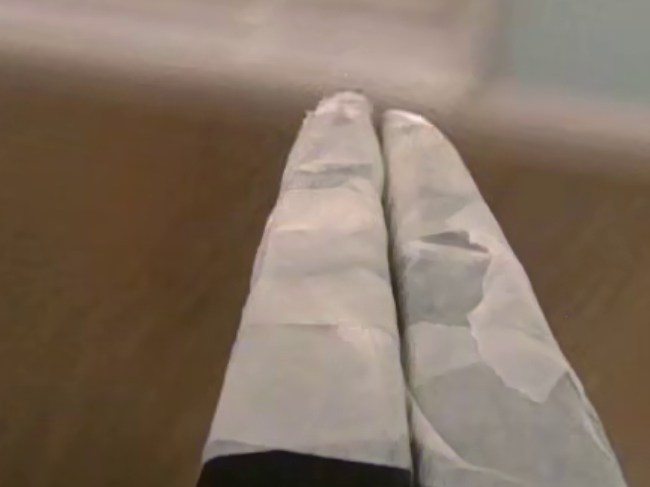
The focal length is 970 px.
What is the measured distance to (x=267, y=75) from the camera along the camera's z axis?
3.001 feet

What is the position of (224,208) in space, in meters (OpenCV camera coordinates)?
(-0.099, -0.036, 0.951)

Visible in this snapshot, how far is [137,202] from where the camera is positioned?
0.96 meters

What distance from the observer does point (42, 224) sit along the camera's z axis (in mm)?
955

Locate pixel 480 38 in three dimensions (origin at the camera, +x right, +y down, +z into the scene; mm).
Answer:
(120, -160, 747)

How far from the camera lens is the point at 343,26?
92.2 centimetres

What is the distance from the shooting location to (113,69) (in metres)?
0.95

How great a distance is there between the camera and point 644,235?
0.92 meters

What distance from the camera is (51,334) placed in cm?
92.2

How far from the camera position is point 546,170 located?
37.03 inches

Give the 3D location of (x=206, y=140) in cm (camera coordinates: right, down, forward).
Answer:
(-12.0, -10.6, 97.2)

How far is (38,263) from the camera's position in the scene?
944 millimetres
